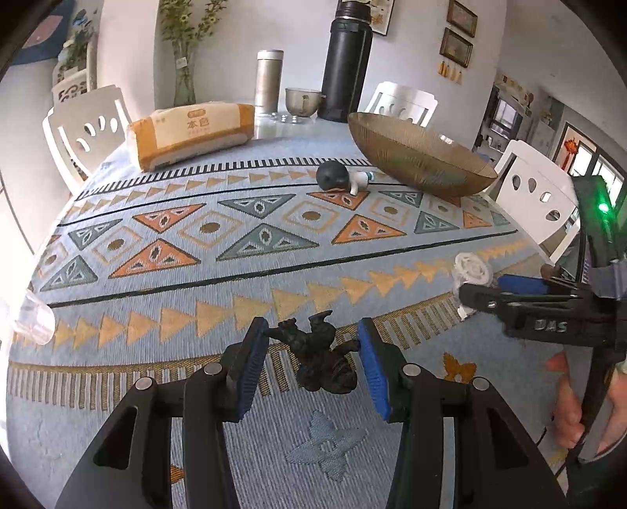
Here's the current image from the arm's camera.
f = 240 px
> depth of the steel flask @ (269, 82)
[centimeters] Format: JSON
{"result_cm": 49.3}
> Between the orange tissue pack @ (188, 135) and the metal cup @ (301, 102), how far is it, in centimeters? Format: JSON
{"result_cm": 39.2}
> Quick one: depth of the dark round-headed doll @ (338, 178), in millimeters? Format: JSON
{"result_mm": 252}
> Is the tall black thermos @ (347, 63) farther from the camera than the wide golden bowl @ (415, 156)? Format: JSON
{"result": true}
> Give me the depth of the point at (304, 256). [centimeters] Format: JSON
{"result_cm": 19.5}
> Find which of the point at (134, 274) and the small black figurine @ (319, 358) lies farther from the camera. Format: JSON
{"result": "point at (134, 274)"}
